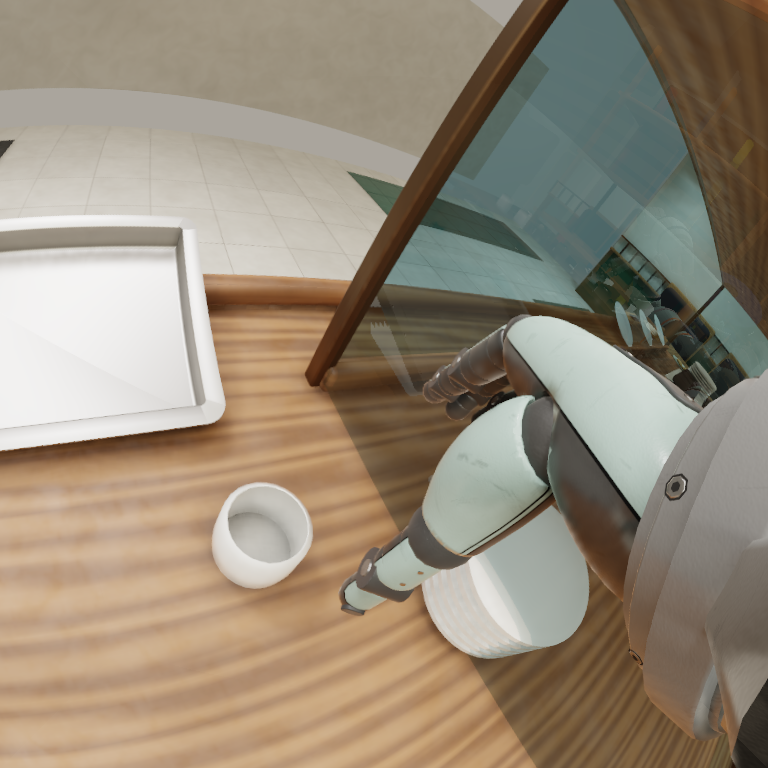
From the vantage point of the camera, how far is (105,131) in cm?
274.6

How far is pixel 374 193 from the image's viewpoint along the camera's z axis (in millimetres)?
4391

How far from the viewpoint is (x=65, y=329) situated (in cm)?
40.6

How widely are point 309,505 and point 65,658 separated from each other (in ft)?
1.157

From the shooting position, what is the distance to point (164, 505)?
0.386m

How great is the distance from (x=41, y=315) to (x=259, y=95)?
6.761m

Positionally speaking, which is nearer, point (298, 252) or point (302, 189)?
point (298, 252)

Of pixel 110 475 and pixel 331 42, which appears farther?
pixel 331 42

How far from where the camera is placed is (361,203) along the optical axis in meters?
3.978

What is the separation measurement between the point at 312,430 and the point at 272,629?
28.5 cm

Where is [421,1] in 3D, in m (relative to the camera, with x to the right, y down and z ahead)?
(0.651, -6.639, 4.469)

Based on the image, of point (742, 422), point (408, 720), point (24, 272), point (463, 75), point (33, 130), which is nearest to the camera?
point (742, 422)

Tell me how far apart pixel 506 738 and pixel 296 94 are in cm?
750.8

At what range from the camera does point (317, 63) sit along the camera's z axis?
4.945 m

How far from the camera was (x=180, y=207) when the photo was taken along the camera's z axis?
2441mm

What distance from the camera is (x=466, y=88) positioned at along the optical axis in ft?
1.040

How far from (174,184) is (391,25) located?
17.542 ft

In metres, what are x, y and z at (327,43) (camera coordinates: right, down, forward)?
(-0.929, -5.600, 4.687)

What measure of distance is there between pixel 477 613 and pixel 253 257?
253.9 cm

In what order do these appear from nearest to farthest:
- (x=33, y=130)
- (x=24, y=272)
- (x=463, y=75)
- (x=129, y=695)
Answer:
(x=129, y=695) < (x=24, y=272) < (x=33, y=130) < (x=463, y=75)

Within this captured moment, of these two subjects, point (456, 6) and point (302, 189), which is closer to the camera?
point (302, 189)

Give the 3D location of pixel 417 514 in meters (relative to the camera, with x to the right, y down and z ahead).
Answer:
(0.010, 0.039, 0.114)

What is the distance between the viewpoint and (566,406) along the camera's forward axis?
0.251 ft
